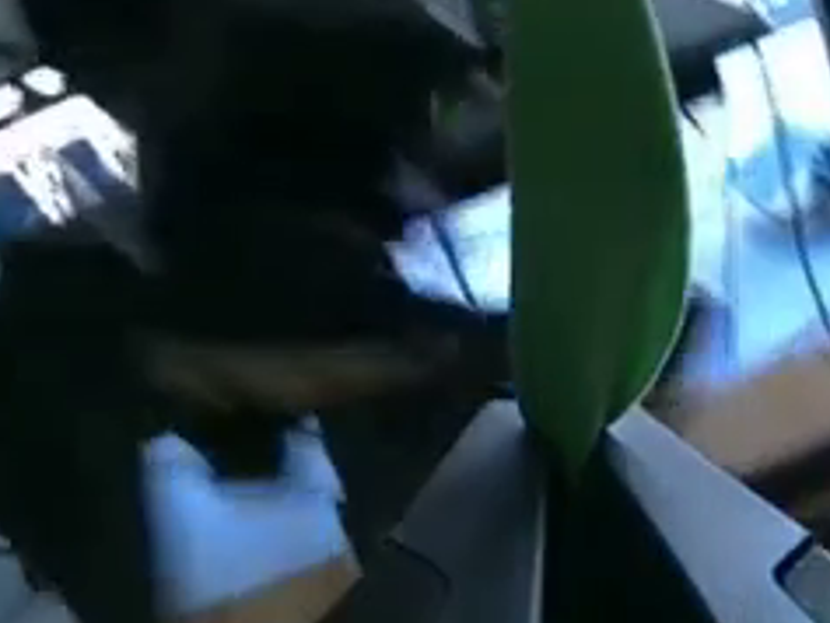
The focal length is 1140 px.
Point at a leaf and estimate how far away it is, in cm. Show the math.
Position in the image: (593, 145)
Edges: (510, 87), (667, 69)
Size in pixels = √((667 - 510)² + (87 - 69)²) = 158 px
Real size ≈ 1.2 cm
Distance from the camera = focal length · real size / size in pixels = 1140 · 1.2 / 158 = 8.7 cm
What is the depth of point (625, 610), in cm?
8.5
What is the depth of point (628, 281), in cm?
9.2
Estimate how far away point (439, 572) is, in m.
0.07
